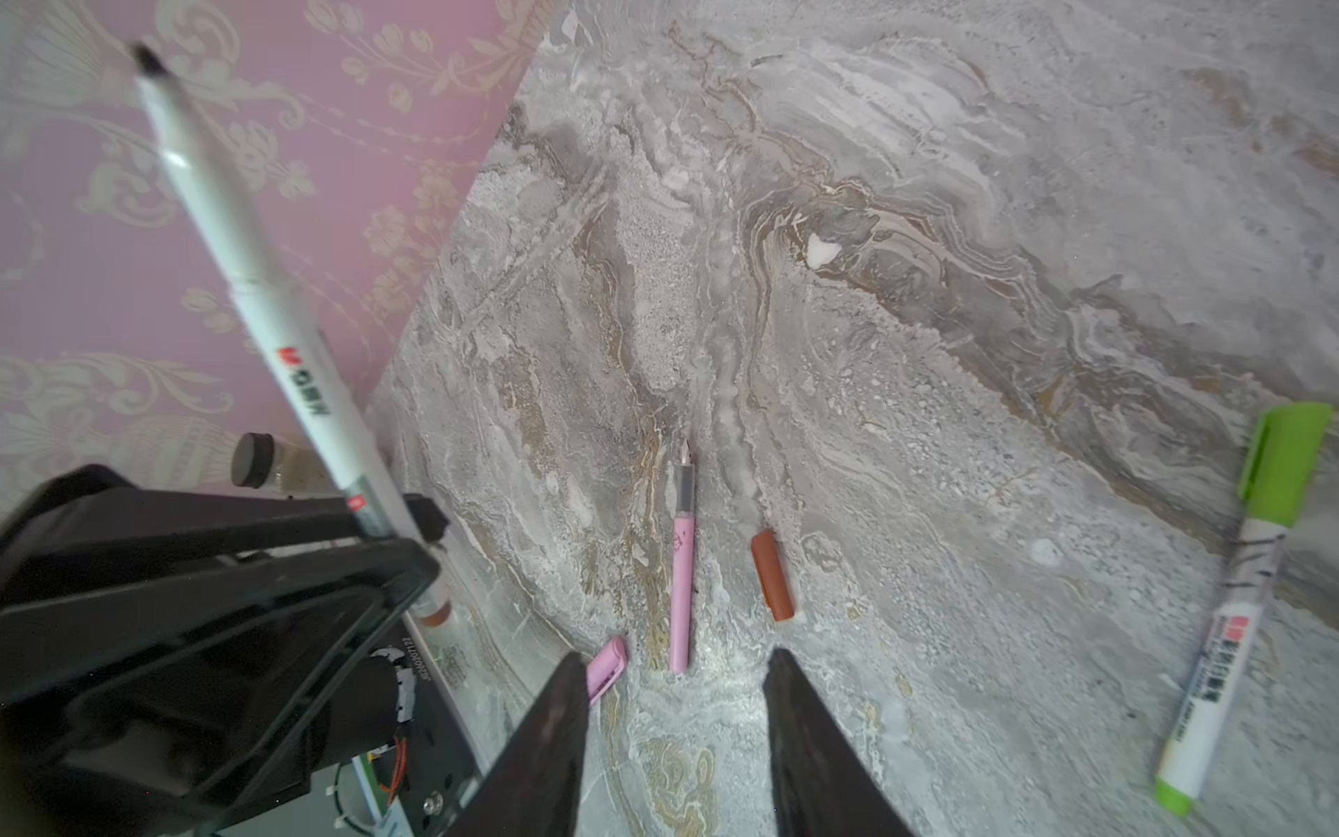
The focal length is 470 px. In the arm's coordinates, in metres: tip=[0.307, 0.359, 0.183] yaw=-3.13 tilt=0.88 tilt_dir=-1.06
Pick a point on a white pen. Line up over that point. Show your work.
White pen: pixel (272, 303)
Spot straight below the gripper: (841, 608)
Gap right in the picture ≈ -0.049 m
Gap up in the picture ≈ 0.062 m
Picture right, in the arm's axes = (cos(yaw), sin(yaw)) = (cos(-3.13), sin(-3.13)) = (-1.000, -0.012)
Picture up, in the arm's axes = (-sin(yaw), cos(yaw)) = (0.012, -1.000)
Move = gap right * picture right + gap up * picture up = -0.049 * (-1.000, -0.012) + 0.062 * (0.012, -1.000) = (0.050, -0.061) m
Goal = tip + move = (0.307, 0.359) + (0.050, -0.061) = (0.357, 0.298) m
Distance to move = sqrt(0.050^2 + (-0.061)^2) = 0.079 m
Lined up before moving (within 0.02 m)? 0.079 >= 0.02, so no
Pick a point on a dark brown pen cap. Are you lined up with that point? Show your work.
Dark brown pen cap: pixel (764, 545)
Spot straight below the gripper: (841, 608)
Gap right in the picture ≈ -0.036 m
Gap up in the picture ≈ 0.028 m
Picture right, in the arm's axes = (cos(yaw), sin(yaw)) = (cos(-3.13), sin(-3.13)) = (-1.000, -0.012)
Picture up, in the arm's axes = (-sin(yaw), cos(yaw)) = (0.012, -1.000)
Move = gap right * picture right + gap up * picture up = -0.036 * (-1.000, -0.012) + 0.028 * (0.012, -1.000) = (0.036, -0.028) m
Goal = tip + move = (0.307, 0.359) + (0.036, -0.028) = (0.343, 0.331) m
Distance to move = sqrt(0.036^2 + (-0.028)^2) = 0.046 m
Lined up (within 0.02 m)? 0.046 >= 0.02, so no
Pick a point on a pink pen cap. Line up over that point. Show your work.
Pink pen cap: pixel (607, 667)
Spot straight below the gripper: (841, 608)
Gap right in the picture ≈ -0.140 m
Gap up in the picture ≈ -0.039 m
Picture right, in the arm's axes = (cos(yaw), sin(yaw)) = (cos(-3.13), sin(-3.13)) = (-1.000, -0.012)
Picture up, in the arm's axes = (-sin(yaw), cos(yaw)) = (0.012, -1.000)
Move = gap right * picture right + gap up * picture up = -0.140 * (-1.000, -0.012) + (-0.039) * (0.012, -1.000) = (0.140, 0.041) m
Goal = tip + move = (0.307, 0.359) + (0.140, 0.041) = (0.447, 0.400) m
Distance to move = sqrt(0.140^2 + 0.041^2) = 0.146 m
Lined up before moving (within 0.02 m)? 0.146 >= 0.02, so no
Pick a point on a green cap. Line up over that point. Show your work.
Green cap: pixel (1174, 800)
Spot straight below the gripper: (841, 608)
Gap right in the picture ≈ 0.107 m
Gap up in the picture ≈ -0.052 m
Picture right, in the arm's axes = (cos(yaw), sin(yaw)) = (cos(-3.13), sin(-3.13)) = (-1.000, -0.012)
Picture up, in the arm's axes = (-sin(yaw), cos(yaw)) = (0.012, -1.000)
Move = gap right * picture right + gap up * picture up = 0.107 * (-1.000, -0.012) + (-0.052) * (0.012, -1.000) = (-0.108, 0.051) m
Goal = tip + move = (0.307, 0.359) + (-0.108, 0.051) = (0.199, 0.410) m
Distance to move = sqrt((-0.108)^2 + 0.051^2) = 0.119 m
Lined up before moving (within 0.02 m)? 0.119 >= 0.02, so no
